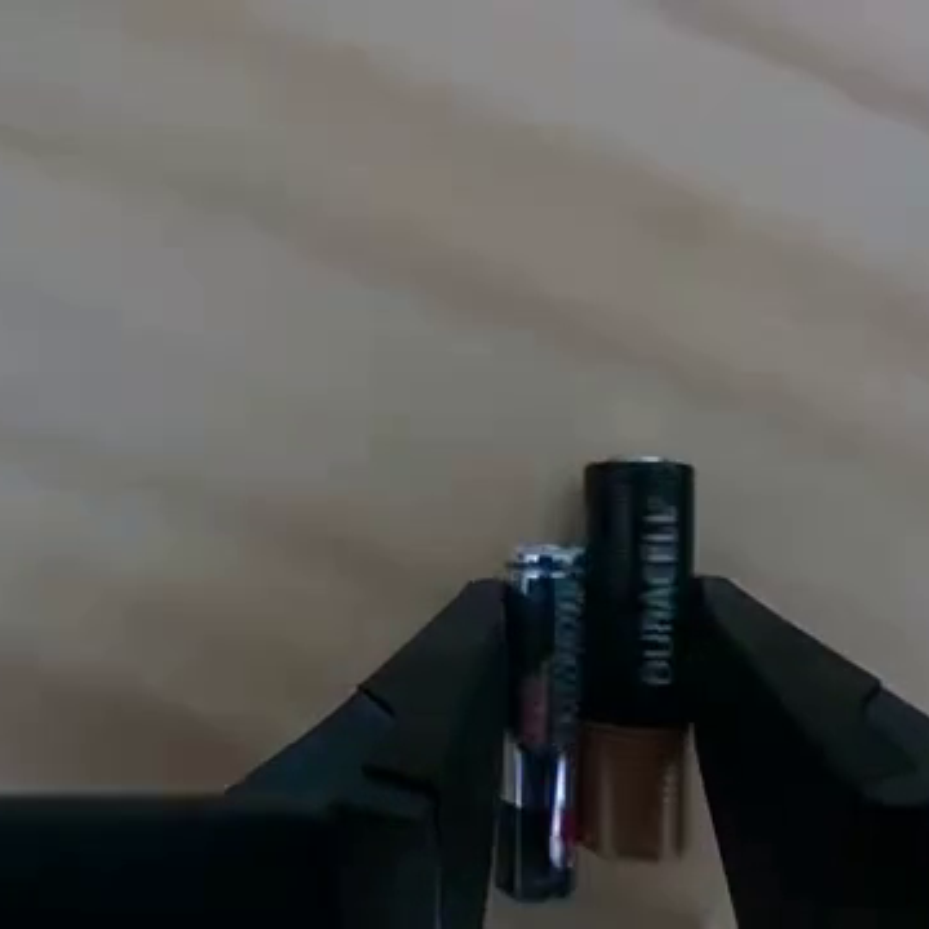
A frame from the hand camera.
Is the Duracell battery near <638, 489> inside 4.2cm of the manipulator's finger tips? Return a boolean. True
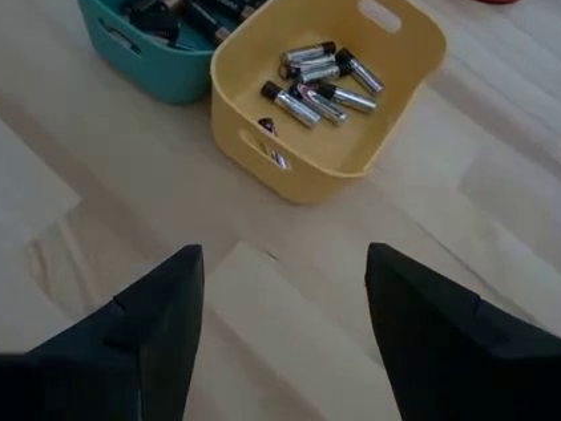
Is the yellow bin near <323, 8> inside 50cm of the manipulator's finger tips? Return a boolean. True
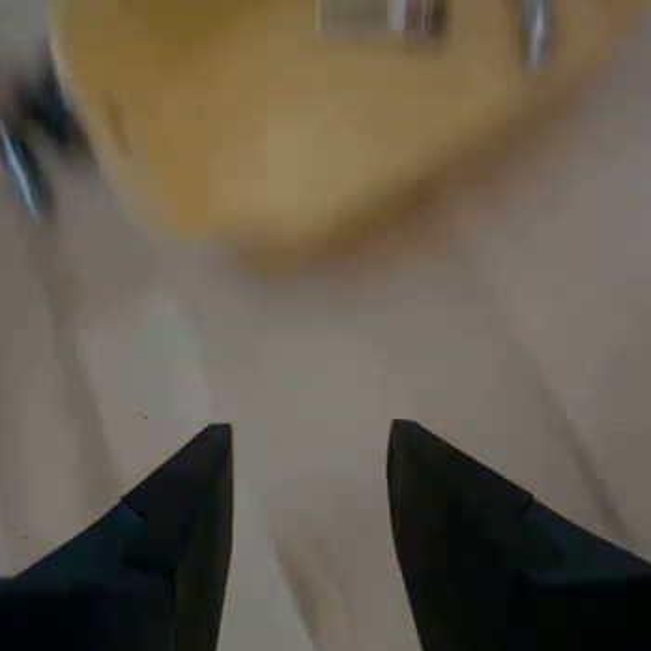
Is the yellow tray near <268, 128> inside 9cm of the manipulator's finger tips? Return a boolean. False
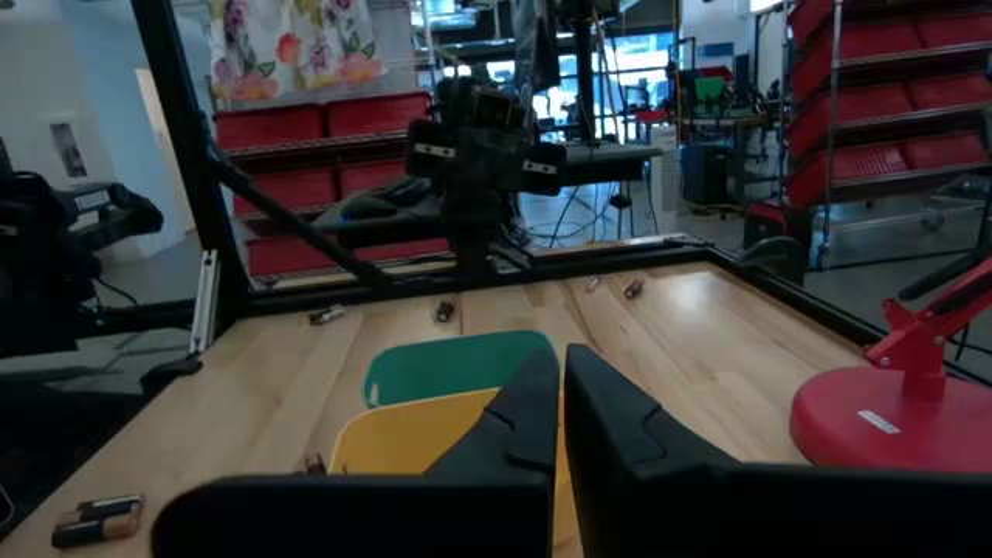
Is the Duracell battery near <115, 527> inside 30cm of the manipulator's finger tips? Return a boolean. False
